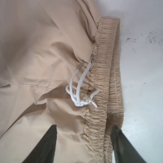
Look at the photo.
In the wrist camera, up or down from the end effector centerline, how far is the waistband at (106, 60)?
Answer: Up by 19 millimeters.
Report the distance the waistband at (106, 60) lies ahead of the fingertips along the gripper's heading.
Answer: 114 millimeters.
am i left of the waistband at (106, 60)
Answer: Yes.
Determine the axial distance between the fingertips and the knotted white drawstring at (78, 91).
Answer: 91 millimeters.
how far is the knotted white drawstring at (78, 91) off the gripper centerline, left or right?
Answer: Left by 8 millimeters.
